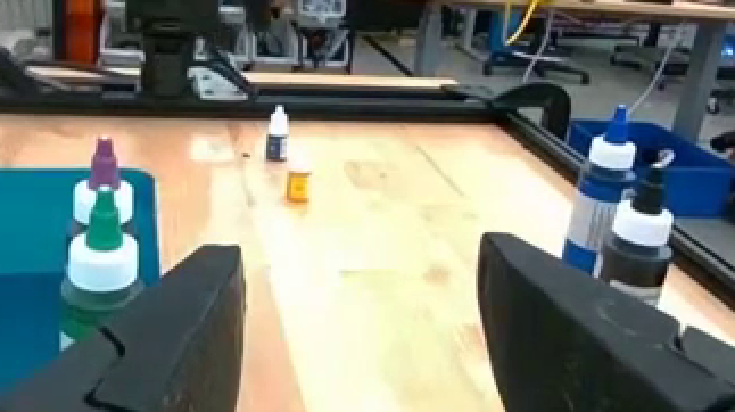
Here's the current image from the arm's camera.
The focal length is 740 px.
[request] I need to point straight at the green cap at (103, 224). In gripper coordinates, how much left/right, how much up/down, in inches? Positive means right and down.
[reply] -3.4, 3.2
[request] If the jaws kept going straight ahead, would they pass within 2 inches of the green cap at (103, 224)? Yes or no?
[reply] No.
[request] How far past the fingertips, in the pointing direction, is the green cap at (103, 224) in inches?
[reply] 6.6
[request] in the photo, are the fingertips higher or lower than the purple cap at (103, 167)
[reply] Lower.
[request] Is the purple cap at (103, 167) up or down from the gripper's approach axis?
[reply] down
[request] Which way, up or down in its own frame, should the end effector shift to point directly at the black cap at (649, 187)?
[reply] down
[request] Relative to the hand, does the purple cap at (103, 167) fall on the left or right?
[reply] left
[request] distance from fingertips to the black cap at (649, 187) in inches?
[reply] 12.9
